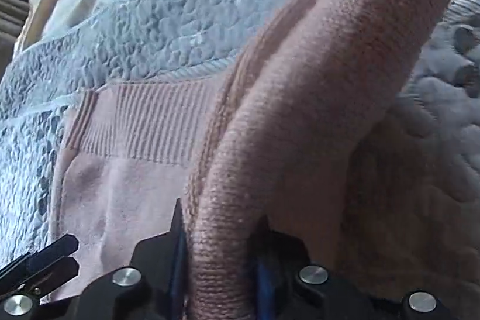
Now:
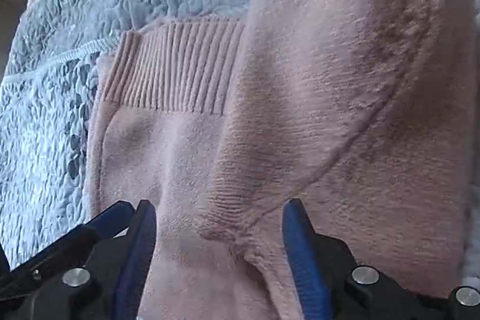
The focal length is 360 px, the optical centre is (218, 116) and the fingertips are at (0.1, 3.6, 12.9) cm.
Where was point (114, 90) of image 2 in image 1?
[75, 139]
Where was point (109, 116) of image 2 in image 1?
[69, 160]
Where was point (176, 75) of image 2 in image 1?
[122, 128]
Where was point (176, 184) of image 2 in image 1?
[114, 216]
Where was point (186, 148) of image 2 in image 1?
[123, 187]
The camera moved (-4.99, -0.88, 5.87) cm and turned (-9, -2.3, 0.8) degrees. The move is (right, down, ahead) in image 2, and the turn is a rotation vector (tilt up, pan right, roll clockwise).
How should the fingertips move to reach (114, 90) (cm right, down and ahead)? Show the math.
Same point in image 1: (75, 139)
Lens distortion: too large to triangulate
Depth ≈ 35.4 cm
Right of the camera ≈ -10.5 cm
Down from the camera ≈ -2.6 cm
From the fingertips = (right, down, depth) - fingertips = (-10.5, -2.6, 35.4) - (0.1, 3.6, 12.9) = (-10.6, -6.2, 22.5) cm
Between the fingers? no
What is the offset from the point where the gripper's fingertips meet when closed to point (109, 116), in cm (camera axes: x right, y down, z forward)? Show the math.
Same point in image 1: (69, 160)
Lens distortion: too large to triangulate
Depth ≈ 34.7 cm
Right of the camera ≈ -10.8 cm
Down from the camera ≈ 0.0 cm
From the fingertips = (right, down, depth) - fingertips = (-10.8, 0.0, 34.7) - (0.1, 3.6, 12.9) = (-10.9, -3.6, 21.8) cm
Between the fingers? no
